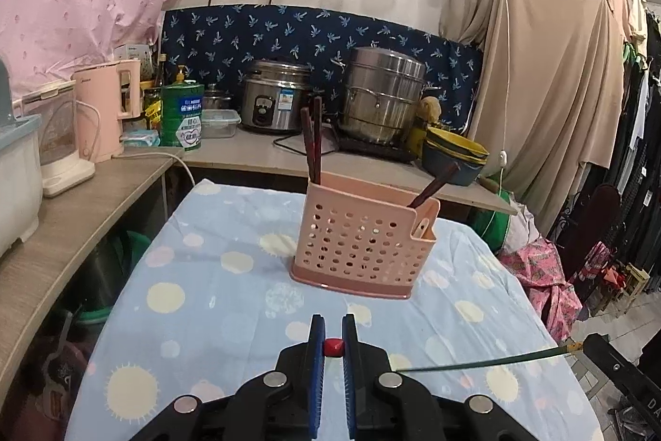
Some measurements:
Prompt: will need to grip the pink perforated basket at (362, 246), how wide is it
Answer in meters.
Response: about 0.179 meters

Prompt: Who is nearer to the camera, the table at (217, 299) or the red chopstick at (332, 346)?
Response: the red chopstick

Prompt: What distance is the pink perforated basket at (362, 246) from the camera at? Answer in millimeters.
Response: about 378 millimeters

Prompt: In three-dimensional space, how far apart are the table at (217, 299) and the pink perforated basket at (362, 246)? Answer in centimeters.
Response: about 19.9 centimeters

